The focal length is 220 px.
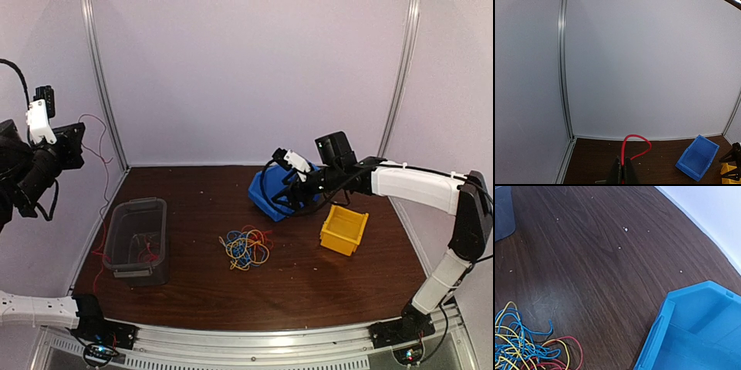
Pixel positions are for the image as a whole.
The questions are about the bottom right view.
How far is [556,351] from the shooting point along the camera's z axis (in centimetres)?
27.1

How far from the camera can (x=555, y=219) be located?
0.43 metres

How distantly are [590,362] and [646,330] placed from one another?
9.7 centimetres

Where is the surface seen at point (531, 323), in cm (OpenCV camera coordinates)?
(-12.6, 6.7, 29.8)

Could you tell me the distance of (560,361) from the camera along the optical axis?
10.68 inches

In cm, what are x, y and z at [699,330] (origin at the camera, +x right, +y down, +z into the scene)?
(12.5, 7.6, 31.2)

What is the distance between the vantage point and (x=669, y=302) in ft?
0.95

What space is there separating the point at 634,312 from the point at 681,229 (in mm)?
241

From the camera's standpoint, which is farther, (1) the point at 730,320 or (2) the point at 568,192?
(2) the point at 568,192

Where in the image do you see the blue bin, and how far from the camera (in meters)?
(715, 356), 0.311 meters

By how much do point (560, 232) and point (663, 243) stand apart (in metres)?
0.20

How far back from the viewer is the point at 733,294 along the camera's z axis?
0.804 feet

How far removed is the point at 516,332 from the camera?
0.29 meters

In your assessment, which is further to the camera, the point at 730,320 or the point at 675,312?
the point at 675,312

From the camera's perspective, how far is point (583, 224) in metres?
0.43

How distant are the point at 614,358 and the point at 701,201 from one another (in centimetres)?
41.4

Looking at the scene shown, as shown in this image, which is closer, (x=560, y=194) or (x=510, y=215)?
(x=510, y=215)

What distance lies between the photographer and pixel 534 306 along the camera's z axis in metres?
0.32
